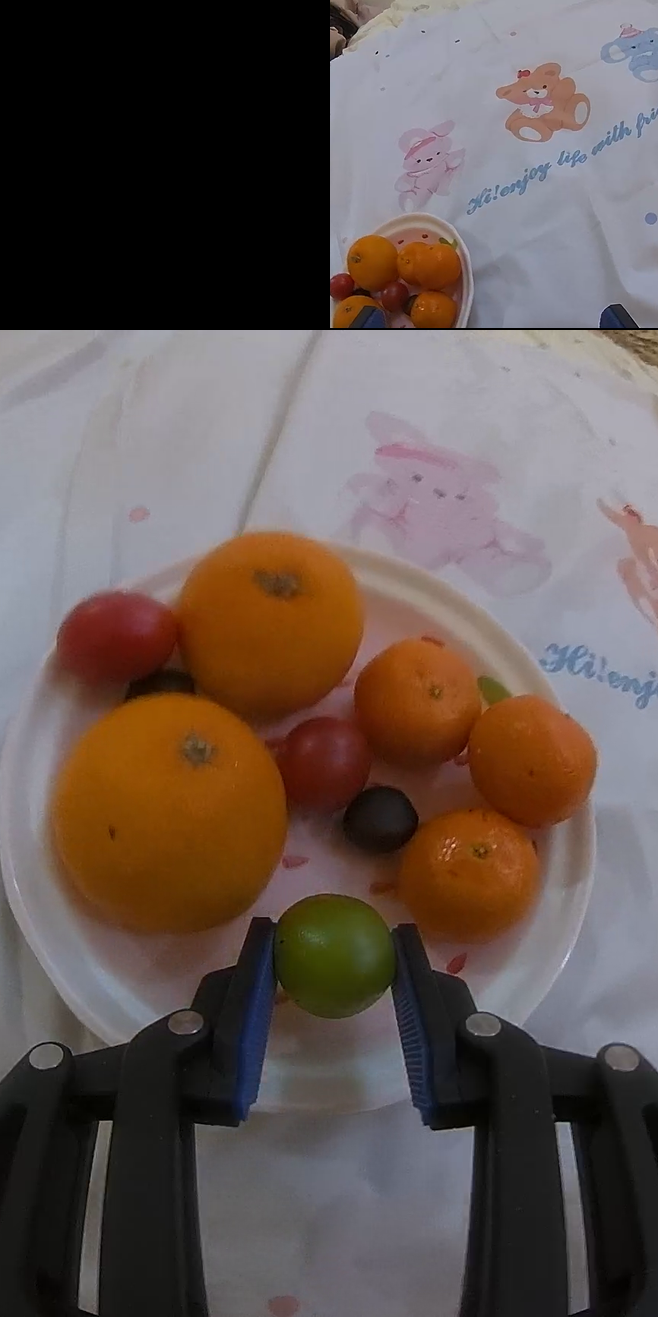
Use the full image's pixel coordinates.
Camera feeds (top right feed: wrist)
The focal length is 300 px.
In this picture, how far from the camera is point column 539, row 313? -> Approximately 21.2 centimeters.
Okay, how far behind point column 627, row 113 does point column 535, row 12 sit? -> Approximately 22.5 centimeters.
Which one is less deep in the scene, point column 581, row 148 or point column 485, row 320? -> Point column 485, row 320.
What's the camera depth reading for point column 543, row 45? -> Approximately 43.4 centimeters.
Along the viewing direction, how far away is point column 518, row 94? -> Approximately 38.8 centimeters.
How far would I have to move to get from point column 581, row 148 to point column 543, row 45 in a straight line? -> Approximately 21.7 centimeters.
